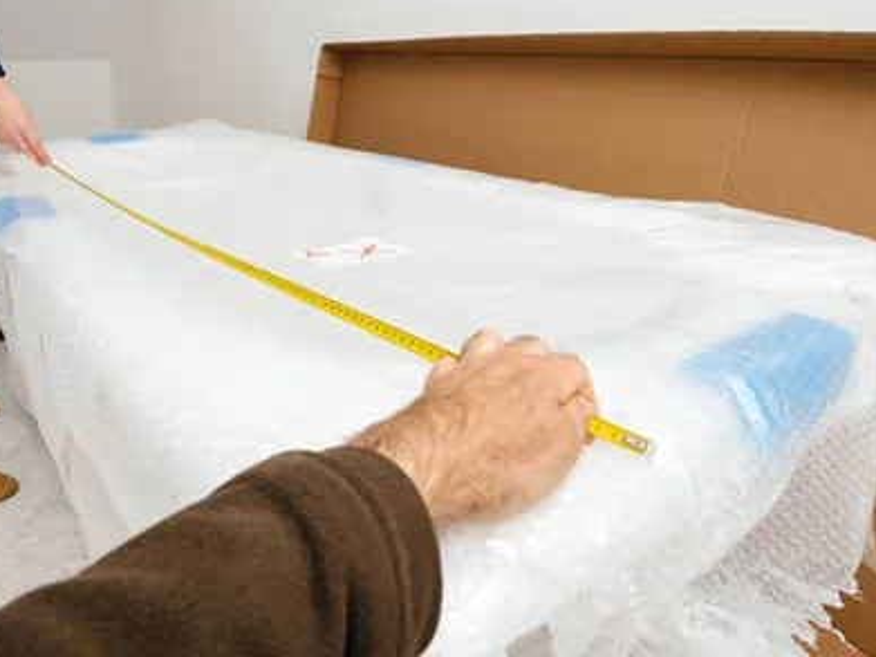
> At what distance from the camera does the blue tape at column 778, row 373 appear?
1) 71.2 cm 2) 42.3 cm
1
